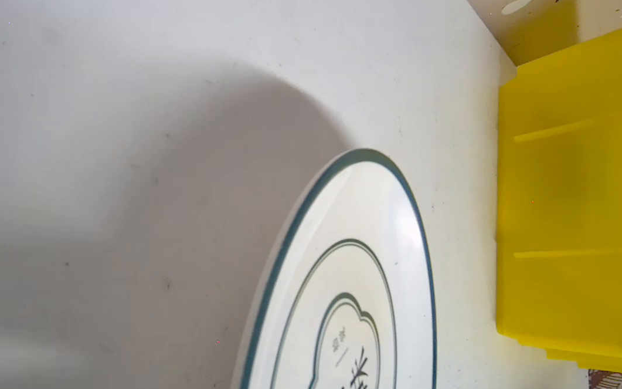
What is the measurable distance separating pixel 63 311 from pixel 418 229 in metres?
0.175

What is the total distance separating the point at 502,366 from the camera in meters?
0.362

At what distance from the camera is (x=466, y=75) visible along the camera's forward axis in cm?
36.2

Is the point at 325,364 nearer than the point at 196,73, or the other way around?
the point at 196,73

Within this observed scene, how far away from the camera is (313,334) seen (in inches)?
6.26

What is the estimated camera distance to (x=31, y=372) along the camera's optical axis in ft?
0.260

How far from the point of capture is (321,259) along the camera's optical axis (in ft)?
0.535

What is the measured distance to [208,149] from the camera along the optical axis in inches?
5.25

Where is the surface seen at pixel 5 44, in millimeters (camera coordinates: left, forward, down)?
(73, 86, -34)

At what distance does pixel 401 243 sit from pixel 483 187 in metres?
0.181

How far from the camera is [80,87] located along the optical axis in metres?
0.100

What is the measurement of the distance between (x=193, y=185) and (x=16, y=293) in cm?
6.1

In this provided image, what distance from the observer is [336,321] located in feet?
0.575

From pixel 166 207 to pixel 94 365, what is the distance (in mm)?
48

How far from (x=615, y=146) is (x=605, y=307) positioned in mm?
108

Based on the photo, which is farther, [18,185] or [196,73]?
[196,73]

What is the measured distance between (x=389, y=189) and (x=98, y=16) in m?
0.135

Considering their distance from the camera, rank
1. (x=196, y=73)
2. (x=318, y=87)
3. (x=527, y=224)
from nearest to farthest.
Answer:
(x=196, y=73) < (x=318, y=87) < (x=527, y=224)

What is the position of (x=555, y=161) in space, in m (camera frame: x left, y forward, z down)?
(-0.186, 0.371, -0.020)

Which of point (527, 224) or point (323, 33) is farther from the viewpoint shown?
point (527, 224)

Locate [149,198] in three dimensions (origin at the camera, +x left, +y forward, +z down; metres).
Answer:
(0.048, 0.112, 0.001)

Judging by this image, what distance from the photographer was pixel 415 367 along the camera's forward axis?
9.01 inches

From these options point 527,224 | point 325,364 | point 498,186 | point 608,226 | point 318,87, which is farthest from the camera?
point 498,186
